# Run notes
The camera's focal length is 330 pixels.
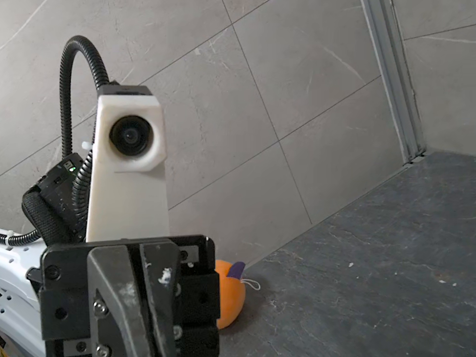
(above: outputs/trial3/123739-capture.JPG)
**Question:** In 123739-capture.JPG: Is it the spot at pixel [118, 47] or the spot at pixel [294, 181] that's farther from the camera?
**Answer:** spot at pixel [294, 181]

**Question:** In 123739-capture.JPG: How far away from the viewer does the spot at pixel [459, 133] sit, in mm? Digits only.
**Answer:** 800

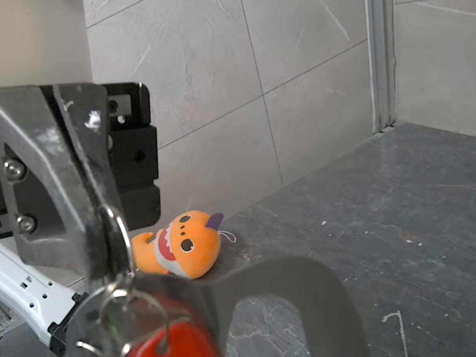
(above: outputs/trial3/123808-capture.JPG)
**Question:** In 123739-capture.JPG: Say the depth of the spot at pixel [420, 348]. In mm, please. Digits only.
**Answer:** 453

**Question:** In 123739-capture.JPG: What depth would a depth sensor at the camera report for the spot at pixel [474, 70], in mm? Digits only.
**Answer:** 716

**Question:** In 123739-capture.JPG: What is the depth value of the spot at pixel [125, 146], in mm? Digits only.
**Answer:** 154

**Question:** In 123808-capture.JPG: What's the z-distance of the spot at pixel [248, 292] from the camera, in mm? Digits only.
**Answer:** 531

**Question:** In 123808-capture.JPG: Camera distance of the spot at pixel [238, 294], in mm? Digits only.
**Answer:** 538

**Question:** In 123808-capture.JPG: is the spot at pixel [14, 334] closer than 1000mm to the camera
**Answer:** yes

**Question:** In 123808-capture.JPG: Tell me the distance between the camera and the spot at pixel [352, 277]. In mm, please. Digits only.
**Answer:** 517

